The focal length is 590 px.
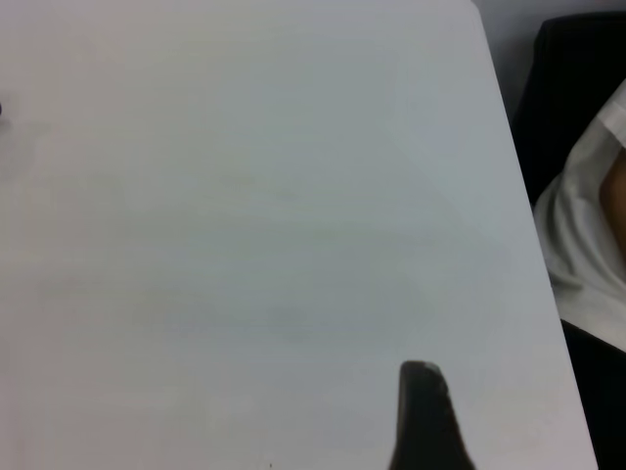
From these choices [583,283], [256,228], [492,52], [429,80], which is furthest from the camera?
[492,52]

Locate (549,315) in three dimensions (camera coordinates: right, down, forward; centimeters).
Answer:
(21.1, 6.6, 52.4)

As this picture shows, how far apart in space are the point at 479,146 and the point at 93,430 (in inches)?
17.56

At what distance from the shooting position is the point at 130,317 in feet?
1.608

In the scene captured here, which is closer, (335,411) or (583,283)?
(335,411)

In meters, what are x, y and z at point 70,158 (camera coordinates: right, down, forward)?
(-0.223, -0.077, 0.565)

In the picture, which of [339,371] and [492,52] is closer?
[339,371]

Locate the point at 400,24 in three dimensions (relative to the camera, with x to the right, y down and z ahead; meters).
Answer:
(0.109, -0.252, 0.701)

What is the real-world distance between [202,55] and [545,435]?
0.496 meters

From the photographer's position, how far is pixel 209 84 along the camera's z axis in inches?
24.70

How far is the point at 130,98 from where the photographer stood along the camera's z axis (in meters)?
0.609

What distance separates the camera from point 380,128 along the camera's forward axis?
617 mm

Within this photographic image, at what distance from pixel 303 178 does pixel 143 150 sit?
0.516ft

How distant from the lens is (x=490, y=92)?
65.7cm

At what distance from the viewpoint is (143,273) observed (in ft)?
1.676

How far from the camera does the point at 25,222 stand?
0.526 metres

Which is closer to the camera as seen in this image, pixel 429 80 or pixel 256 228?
pixel 256 228

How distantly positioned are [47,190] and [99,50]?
0.183 metres

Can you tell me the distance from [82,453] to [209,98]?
0.358 meters

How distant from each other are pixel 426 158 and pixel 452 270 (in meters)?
0.128

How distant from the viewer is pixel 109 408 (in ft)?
1.482

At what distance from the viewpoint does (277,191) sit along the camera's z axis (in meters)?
0.566

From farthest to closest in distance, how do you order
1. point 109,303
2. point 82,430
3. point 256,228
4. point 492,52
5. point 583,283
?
1. point 492,52
2. point 583,283
3. point 256,228
4. point 109,303
5. point 82,430
